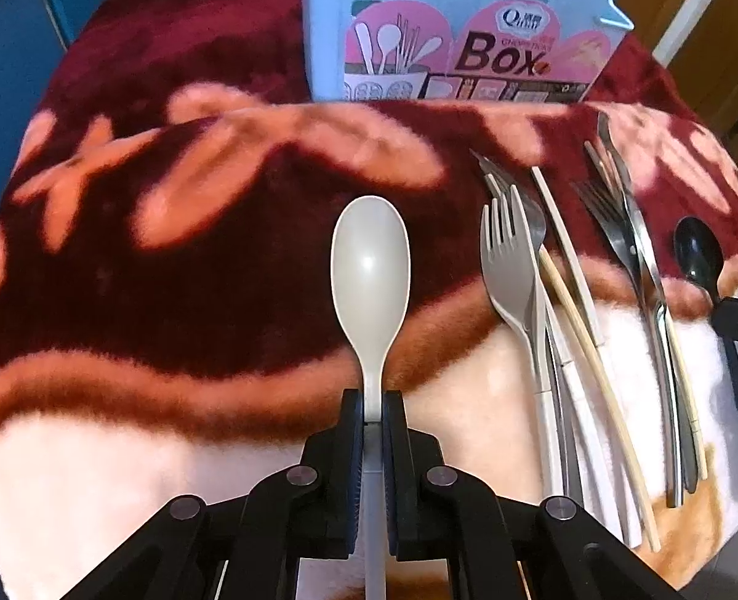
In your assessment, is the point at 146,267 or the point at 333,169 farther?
the point at 333,169

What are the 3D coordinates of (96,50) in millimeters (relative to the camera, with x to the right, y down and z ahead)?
(-215, -196, 192)

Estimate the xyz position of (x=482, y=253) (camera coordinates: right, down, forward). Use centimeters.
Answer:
(4.5, -1.8, 14.5)

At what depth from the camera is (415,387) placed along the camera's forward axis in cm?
12.8

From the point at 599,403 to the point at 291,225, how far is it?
0.14 m

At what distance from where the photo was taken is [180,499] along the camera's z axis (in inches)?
2.63

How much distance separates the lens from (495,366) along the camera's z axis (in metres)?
0.13

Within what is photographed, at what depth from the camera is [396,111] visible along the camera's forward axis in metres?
0.17

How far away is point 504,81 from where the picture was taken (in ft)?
0.58

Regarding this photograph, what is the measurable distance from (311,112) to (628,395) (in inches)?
7.67

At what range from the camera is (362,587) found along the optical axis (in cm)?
10.1

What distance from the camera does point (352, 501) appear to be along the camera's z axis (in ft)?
0.24

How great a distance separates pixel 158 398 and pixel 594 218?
0.670 ft

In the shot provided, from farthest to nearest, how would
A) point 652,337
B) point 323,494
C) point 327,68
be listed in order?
point 327,68
point 652,337
point 323,494

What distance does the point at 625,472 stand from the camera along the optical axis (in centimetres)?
11.7

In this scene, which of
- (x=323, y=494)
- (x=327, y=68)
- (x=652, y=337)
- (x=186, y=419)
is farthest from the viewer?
(x=327, y=68)

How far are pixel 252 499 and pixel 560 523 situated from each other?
63 mm

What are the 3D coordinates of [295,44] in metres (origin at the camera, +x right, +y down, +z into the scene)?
(-0.048, -0.164, 0.201)

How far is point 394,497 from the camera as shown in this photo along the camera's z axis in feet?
0.24

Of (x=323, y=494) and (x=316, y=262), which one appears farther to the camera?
(x=316, y=262)

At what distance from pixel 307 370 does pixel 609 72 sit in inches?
13.42

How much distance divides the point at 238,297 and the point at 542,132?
176 millimetres

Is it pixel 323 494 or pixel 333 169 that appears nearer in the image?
pixel 323 494
